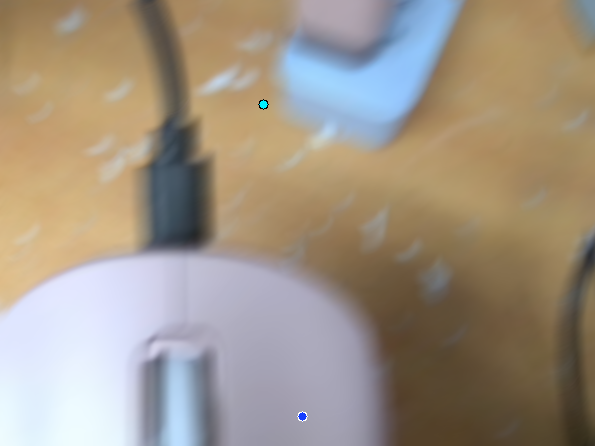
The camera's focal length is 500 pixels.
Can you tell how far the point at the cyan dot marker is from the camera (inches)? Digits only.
8
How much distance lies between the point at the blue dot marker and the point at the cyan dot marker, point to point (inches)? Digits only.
6
